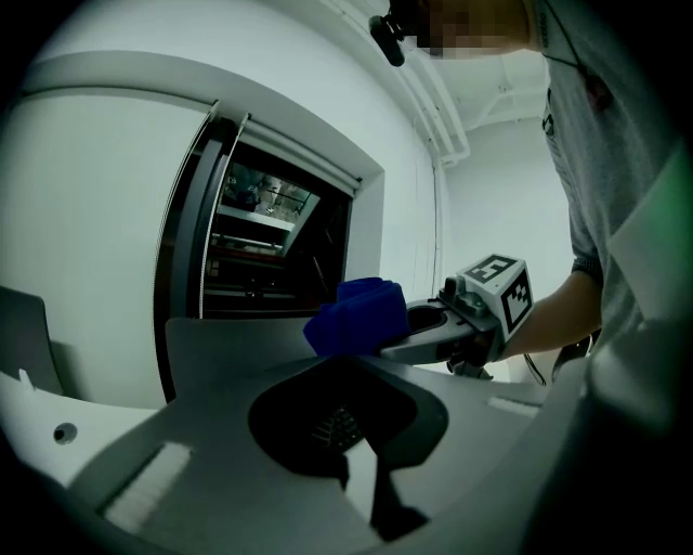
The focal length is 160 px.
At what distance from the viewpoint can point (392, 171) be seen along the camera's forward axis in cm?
89.2

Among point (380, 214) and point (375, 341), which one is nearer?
point (375, 341)

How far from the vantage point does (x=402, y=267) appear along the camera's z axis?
100.9 cm

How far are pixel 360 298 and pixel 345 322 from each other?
2.5 cm

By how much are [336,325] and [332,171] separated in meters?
0.893

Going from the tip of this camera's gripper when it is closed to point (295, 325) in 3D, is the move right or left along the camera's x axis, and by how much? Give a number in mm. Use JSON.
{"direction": "left", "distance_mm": 145}

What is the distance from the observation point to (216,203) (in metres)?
0.462

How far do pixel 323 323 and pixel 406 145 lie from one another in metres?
1.546

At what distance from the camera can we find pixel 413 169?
3.768ft

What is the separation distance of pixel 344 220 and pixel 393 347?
93.2cm

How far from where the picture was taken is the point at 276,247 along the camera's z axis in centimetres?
167.5

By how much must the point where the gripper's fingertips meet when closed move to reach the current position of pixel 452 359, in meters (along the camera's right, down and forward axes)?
(0.107, 0.036, 0.035)

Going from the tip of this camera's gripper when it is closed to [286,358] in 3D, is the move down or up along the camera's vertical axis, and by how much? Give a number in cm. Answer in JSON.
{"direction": "down", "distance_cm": 17.9}

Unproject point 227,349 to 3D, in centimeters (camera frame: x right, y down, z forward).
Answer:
(-26.9, 17.1, 31.3)

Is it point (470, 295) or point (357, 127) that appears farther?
point (357, 127)

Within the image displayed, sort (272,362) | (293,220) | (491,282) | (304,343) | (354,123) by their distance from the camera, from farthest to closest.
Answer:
(293,220)
(354,123)
(304,343)
(272,362)
(491,282)

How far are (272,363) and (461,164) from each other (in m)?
2.615

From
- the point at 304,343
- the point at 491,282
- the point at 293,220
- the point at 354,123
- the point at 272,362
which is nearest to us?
the point at 491,282

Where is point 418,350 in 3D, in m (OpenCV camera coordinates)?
(0.069, 0.070, 0.138)

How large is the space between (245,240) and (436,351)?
1.695m

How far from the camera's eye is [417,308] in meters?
0.208

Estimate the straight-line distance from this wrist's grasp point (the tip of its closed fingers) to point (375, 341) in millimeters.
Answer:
41

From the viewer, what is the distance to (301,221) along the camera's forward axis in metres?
1.348

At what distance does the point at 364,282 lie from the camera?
179 millimetres

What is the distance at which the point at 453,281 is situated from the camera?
184 millimetres

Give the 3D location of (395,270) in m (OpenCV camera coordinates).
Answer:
(0.302, -0.031, 0.942)
